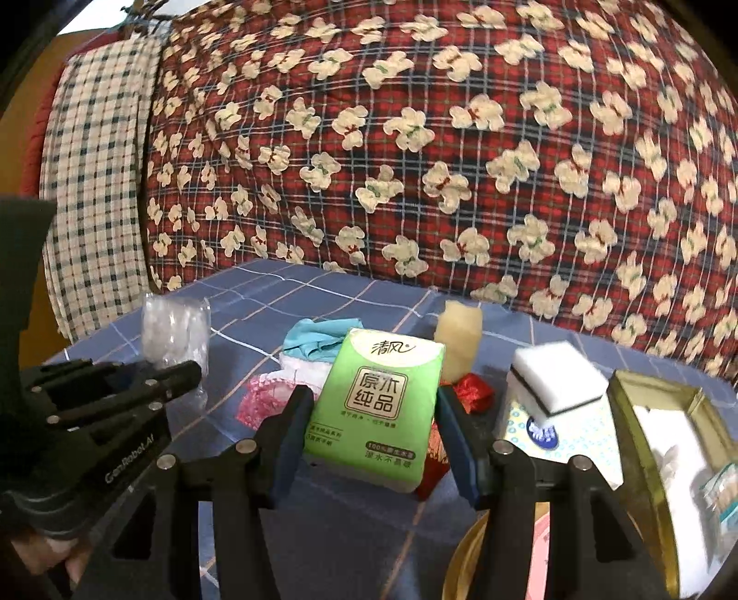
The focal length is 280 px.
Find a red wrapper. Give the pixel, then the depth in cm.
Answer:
[475, 393], 21.8 cm

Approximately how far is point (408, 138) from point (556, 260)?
0.921ft

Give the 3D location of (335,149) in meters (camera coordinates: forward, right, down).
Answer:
(0.391, -0.059, -0.267)

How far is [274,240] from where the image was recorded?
1.823 feet

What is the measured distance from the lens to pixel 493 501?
61mm

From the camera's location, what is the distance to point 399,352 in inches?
4.93

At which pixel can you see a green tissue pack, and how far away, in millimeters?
(376, 406), 107 millimeters

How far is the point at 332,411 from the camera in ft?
0.347

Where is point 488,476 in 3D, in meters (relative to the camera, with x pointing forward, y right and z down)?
(0.066, 0.033, 0.045)

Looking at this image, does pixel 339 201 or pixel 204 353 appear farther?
pixel 339 201

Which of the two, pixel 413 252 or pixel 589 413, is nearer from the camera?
pixel 589 413

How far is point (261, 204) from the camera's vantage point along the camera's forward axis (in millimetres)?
522

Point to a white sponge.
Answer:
(558, 379)

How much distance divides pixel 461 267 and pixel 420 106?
25.4 centimetres

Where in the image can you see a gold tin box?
(646,416)

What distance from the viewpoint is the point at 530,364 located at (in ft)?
0.520

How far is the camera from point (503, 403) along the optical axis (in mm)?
187

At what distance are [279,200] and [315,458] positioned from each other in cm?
49.9

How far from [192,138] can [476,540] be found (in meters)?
0.884

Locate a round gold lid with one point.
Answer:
(466, 559)

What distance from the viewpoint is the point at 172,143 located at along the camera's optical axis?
0.515 meters

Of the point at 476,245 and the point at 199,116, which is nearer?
the point at 476,245

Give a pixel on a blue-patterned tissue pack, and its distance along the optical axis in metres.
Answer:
(549,429), 0.140 metres
